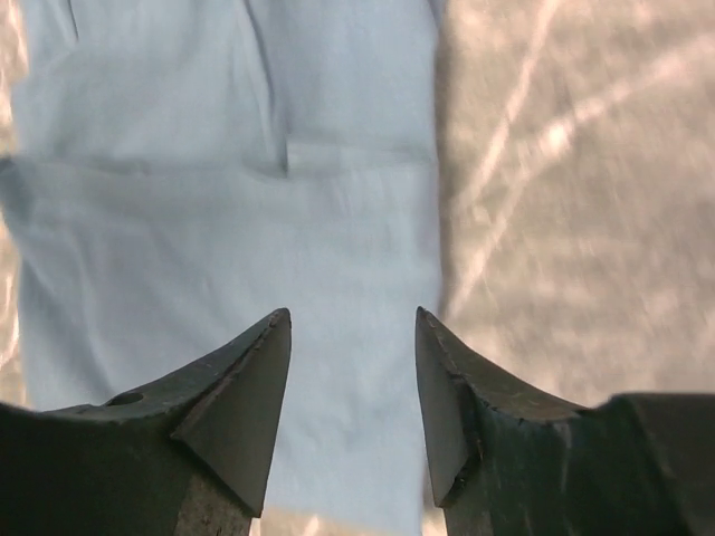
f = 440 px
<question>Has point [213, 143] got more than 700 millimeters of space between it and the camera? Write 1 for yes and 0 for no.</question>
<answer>0</answer>
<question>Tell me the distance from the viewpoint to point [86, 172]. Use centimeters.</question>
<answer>About 30.3 centimeters.</answer>
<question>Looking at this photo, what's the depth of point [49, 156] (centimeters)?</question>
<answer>About 30.8 centimeters.</answer>
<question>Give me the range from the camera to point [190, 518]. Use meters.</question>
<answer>About 0.073 meters.</answer>
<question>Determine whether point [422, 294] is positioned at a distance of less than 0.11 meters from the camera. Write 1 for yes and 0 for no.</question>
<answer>0</answer>
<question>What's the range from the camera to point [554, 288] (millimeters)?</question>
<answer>About 244 millimeters.</answer>
